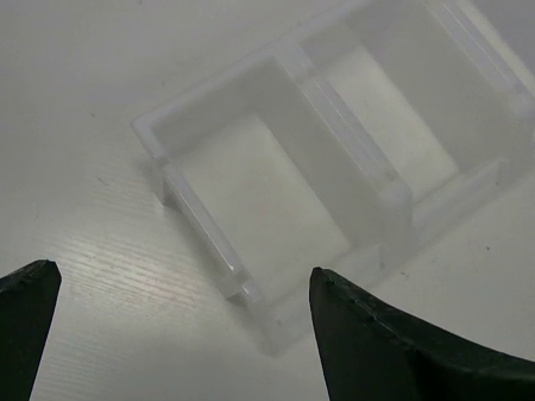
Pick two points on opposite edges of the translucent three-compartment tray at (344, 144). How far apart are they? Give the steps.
Actual size ≈ 18.2 cm
Edge pixels: (337, 8), (457, 218)
Apparent size = sqrt((457 - 337)^2 + (218 - 8)^2) = 242 px
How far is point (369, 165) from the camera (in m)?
0.308
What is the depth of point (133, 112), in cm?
38.6
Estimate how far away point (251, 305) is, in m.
0.295
